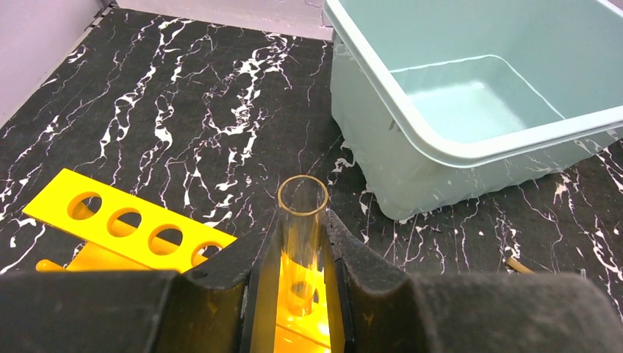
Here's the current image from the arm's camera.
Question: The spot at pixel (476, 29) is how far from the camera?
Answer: It's 15.1 inches away.

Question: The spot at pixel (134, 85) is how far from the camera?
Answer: It's 16.0 inches away.

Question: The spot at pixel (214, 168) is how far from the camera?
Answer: It's 13.6 inches away.

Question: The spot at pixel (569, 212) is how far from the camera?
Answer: It's 13.7 inches away.

